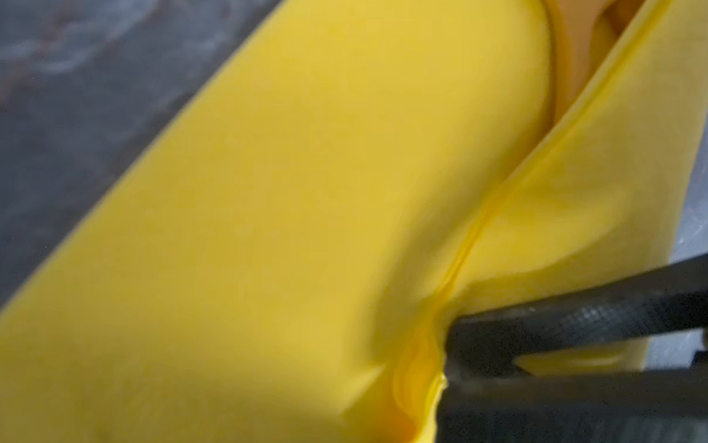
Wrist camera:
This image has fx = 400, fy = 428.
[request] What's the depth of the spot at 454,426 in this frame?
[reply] The spot at 454,426 sits 6.2 cm from the camera.
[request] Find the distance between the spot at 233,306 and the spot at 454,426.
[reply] From the spot at 233,306 to the spot at 454,426 it is 4.0 cm.
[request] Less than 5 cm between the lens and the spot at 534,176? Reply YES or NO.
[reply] NO
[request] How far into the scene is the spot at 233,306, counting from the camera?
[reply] From the viewpoint of this photo, the spot at 233,306 is 6.4 cm away.
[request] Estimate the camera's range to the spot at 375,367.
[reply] The camera is separated from the spot at 375,367 by 8.1 cm.
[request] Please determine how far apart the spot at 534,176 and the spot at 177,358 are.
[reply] distance from the spot at 534,176 to the spot at 177,358 is roughly 7.4 cm
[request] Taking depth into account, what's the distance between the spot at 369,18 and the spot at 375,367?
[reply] Measured point to point, the spot at 369,18 and the spot at 375,367 are 6.0 cm apart.
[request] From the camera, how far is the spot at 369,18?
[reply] The camera is separated from the spot at 369,18 by 6.3 cm.
